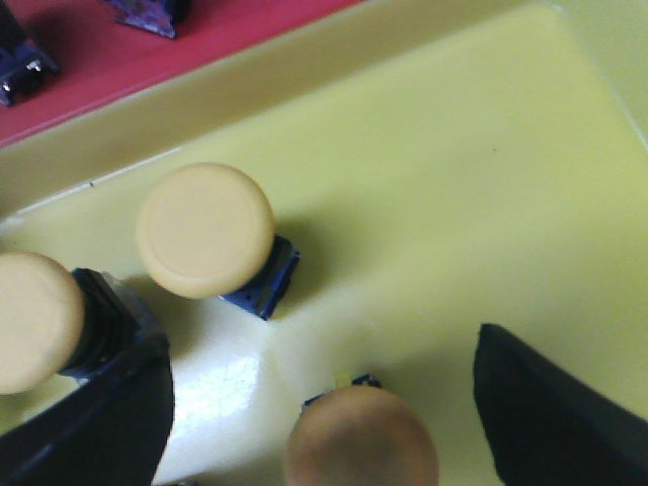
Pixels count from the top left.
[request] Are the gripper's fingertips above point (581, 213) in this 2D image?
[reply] No.
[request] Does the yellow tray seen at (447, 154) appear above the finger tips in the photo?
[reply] Yes.
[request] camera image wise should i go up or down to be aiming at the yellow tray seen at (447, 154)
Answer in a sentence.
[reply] To point straight at the yellow tray seen at (447, 154), the robot's hand shifts in its camera picture up.
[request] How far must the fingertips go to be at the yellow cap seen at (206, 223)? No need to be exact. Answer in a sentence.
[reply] Distance from the claw tips to the yellow cap seen at (206, 223) is estimated at 5 centimetres.
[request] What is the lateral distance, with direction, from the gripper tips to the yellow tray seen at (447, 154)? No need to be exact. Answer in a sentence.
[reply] Lining my fingers up with the yellow tray seen at (447, 154) takes a sideways move of 5 centimetres right.
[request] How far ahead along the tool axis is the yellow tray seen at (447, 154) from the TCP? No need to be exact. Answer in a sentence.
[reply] Measured along the approach axis, the fingertips are short of the yellow tray seen at (447, 154) by 12 centimetres.
